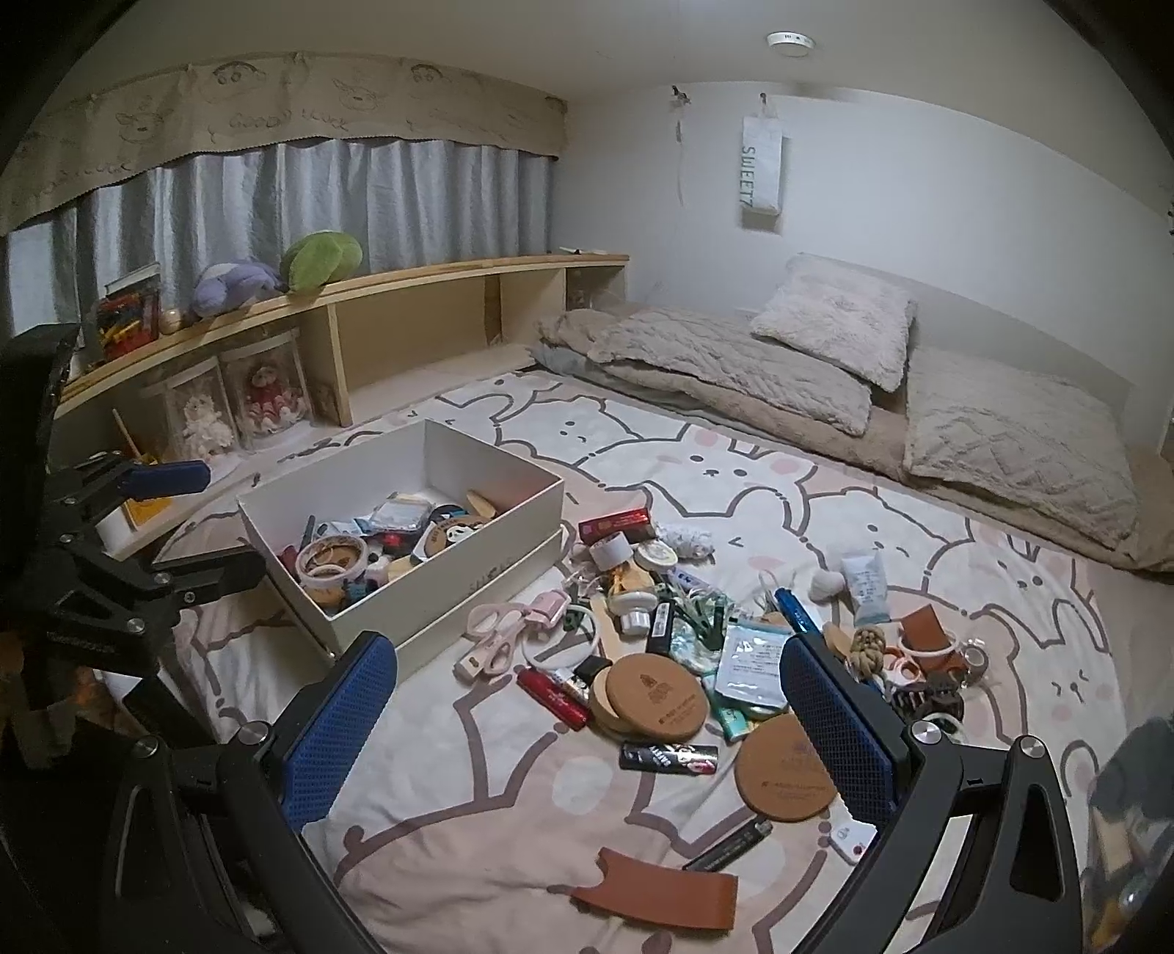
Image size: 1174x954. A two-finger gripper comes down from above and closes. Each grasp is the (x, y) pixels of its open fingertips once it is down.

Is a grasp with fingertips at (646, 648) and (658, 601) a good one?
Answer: No

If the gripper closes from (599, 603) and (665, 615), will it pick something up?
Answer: Yes

